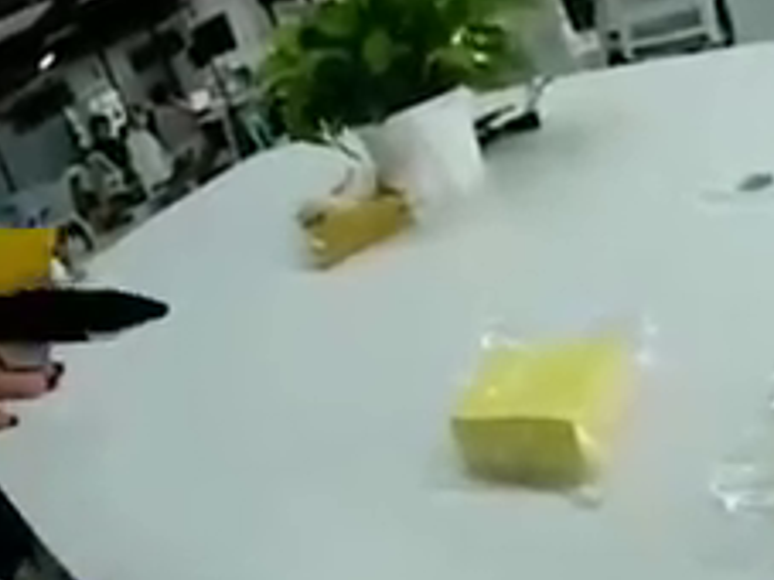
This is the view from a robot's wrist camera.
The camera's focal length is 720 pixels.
estimated width of the yellow silicone block @ [537, 421]	9.6 centimeters
farther of the potted plant and the yellow silicone block @ [537, 421]	The potted plant
